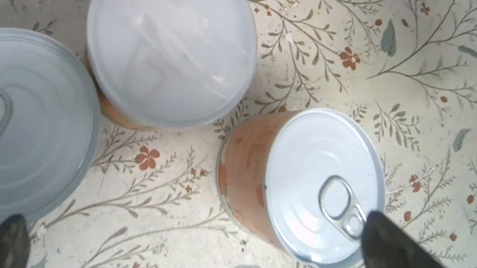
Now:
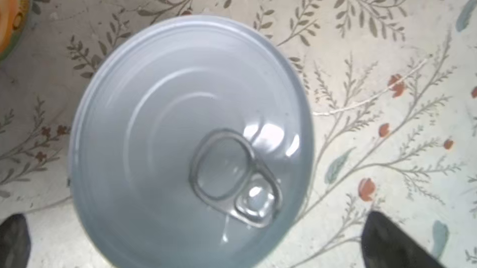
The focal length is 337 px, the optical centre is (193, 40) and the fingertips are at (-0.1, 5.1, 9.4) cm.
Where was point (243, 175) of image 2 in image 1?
[347, 208]
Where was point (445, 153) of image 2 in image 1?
[451, 244]
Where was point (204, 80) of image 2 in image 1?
[328, 145]
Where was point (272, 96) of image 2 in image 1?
[362, 164]
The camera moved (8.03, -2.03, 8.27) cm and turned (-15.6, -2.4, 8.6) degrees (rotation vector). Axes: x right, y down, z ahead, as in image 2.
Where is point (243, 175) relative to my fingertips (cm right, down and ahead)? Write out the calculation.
Same point in image 1: (347, 208)
Lens distortion: small
With the camera's turn undone = (347, 208) rotated by (15.6, 2.4, -8.6) degrees = (366, 84)
Parallax in x = 366 − 243 = 123 px
Pixels from centre = 366 − 193 = 173 px
Depth = (focal length × move right − pixels from centre × move ahead) / parallax = (337 × 8.03 − 173 × 8.27) / 123 = (2706.11 − 1430.71) / 123 = 1275.4 / 123 = 10.4 cm
Right of the camera ≈ 1.5 cm
Down from the camera ≈ 3.9 cm
Offset = (right, down, depth) − fingertips = (1.5, 3.9, 10.4) − (-0.1, 5.1, 9.4) = (1.6, -1.2, 1.0) cm
Would closing now pinch that exact spot? maybe
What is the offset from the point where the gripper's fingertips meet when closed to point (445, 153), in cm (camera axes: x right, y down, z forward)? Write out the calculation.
Same point in image 1: (451, 244)
Lens distortion: small, but non-square pixels can throw off triangulation
Depth by eye ≈ 20.0 cm
Right of the camera ≈ 15.0 cm
Down from the camera ≈ 6.3 cm
Offset = (right, down, depth) − fingertips = (15.0, 6.3, 20.0) − (-0.1, 5.1, 9.4) = (15.1, 1.2, 10.6) cm
Would closing now pinch that exact spot? no
